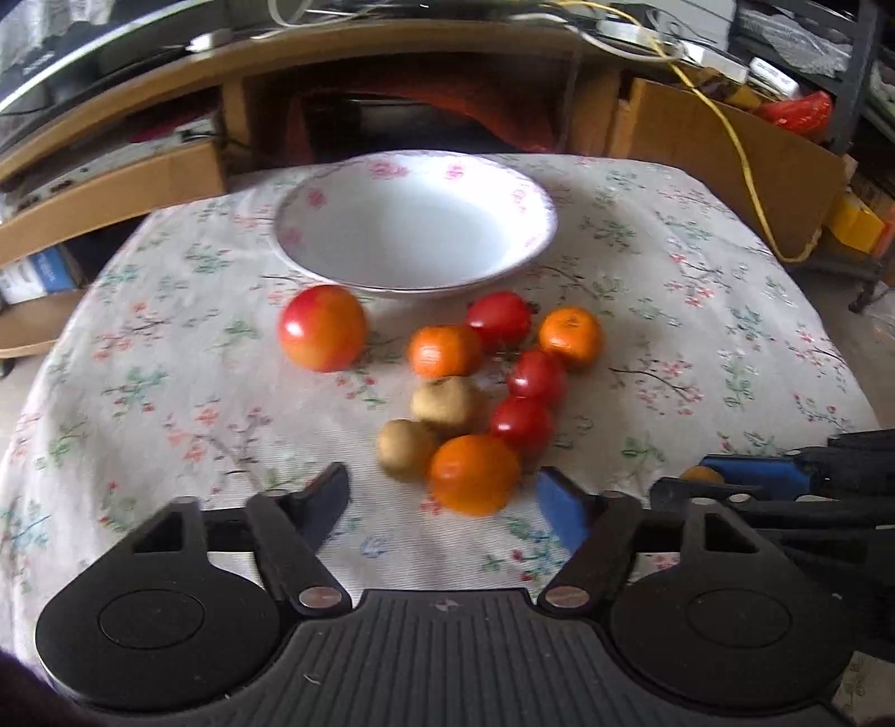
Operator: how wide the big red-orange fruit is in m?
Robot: Roughly 0.044 m.
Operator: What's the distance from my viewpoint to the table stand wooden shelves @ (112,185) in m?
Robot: Roughly 0.282 m.
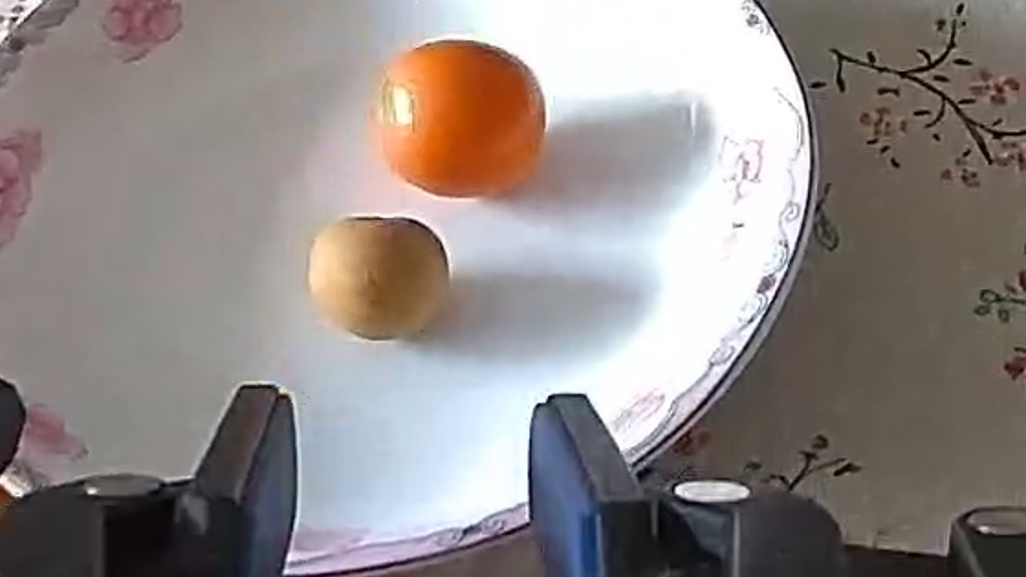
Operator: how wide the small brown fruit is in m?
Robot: Roughly 0.027 m.
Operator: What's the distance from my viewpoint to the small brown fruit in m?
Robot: Roughly 0.258 m.
